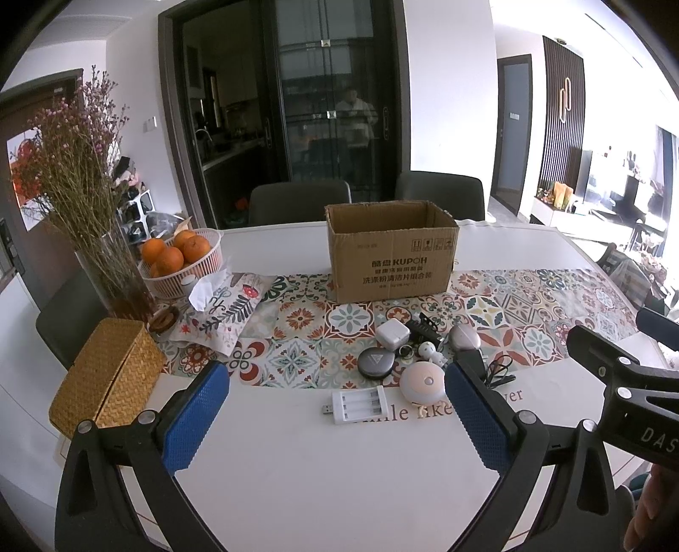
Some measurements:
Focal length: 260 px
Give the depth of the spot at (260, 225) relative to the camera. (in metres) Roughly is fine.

0.89 m

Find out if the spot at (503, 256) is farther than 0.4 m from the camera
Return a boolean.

true

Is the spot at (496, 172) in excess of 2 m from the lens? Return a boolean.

true

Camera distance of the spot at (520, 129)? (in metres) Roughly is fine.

2.54 m

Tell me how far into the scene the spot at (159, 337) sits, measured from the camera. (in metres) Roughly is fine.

0.44 m

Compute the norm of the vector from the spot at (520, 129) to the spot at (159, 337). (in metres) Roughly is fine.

4.38 m

